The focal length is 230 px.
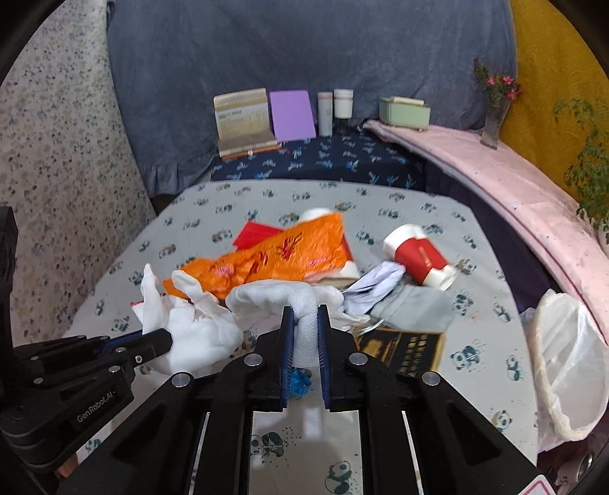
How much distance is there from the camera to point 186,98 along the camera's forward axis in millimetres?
648

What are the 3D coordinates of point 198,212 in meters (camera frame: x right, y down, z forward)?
(-0.222, -0.090, 0.443)

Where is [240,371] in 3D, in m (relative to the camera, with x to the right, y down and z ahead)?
(-0.023, 0.040, 0.074)

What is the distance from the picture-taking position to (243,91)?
2.380 ft

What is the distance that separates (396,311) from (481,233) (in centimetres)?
29.6

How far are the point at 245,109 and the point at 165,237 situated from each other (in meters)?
0.647

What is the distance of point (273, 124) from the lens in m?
0.820

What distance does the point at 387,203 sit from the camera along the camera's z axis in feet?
1.376

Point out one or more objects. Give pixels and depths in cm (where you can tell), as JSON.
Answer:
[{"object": "open box", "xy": [244, 122], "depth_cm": 78.9}, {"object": "pink-covered bench", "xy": [510, 183]}, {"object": "green case", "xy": [404, 110], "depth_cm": 72.0}, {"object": "dark blue patterned ledge", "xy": [327, 160], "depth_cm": 68.2}, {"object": "flower vase", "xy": [495, 114]}, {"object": "white-lined bin", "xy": [567, 366]}]

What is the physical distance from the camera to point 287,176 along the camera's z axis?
2.022 ft

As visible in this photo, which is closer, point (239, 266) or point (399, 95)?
point (239, 266)

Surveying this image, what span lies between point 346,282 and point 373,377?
0.529 feet

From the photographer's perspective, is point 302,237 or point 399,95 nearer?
point 302,237

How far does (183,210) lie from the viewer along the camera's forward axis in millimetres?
456

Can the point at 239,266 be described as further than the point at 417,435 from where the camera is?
Yes

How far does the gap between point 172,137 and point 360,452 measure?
1007mm

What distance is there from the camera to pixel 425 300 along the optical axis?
0.731ft

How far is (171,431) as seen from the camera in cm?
4.4
